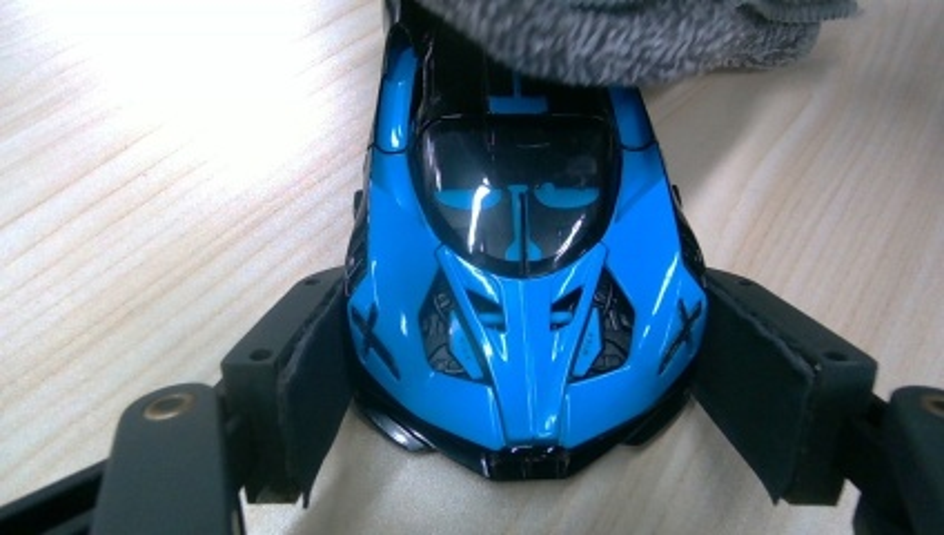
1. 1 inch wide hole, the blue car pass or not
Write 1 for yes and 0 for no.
0
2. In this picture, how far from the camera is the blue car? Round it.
3 inches
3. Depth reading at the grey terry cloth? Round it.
4 inches
